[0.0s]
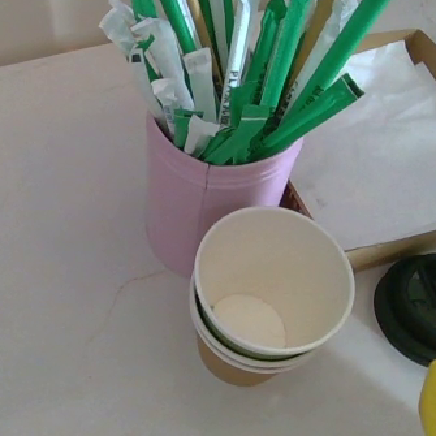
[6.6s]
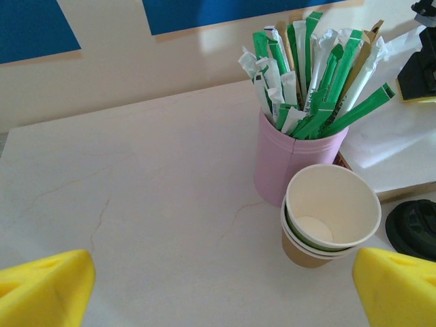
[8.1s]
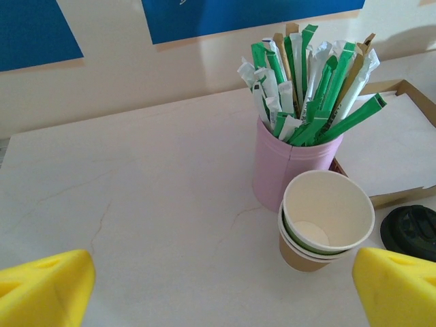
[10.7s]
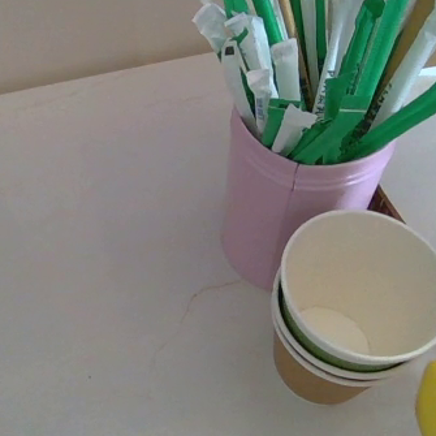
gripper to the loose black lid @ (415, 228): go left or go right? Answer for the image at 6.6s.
To reach the loose black lid @ (415, 228), the hand has to go right.
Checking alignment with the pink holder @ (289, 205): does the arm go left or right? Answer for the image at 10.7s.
Aligning the TCP with the pink holder @ (289, 205) requires a shift to the right.
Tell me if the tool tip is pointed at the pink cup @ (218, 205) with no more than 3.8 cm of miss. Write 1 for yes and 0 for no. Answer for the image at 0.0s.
0
